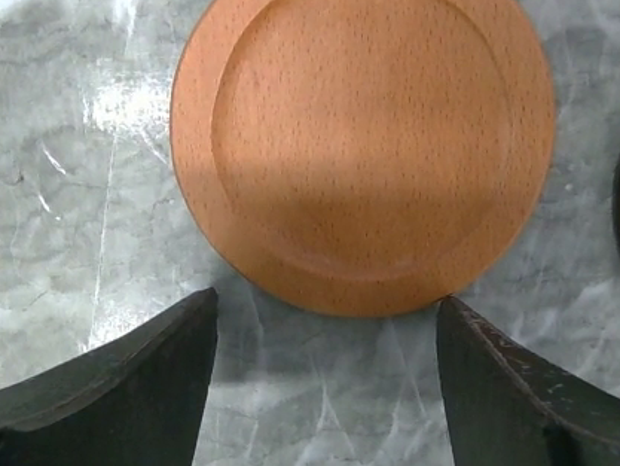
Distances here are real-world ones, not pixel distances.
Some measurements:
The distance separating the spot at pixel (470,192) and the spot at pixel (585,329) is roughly 2.0 inches.
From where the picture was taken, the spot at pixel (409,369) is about 6.1 inches away.
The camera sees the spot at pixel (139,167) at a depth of 5.9 inches.
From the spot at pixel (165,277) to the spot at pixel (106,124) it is 1.6 inches.
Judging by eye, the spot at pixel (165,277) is 6.1 inches from the camera.
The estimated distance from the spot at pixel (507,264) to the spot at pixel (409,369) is 1.5 inches.
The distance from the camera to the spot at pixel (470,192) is 5.4 inches.
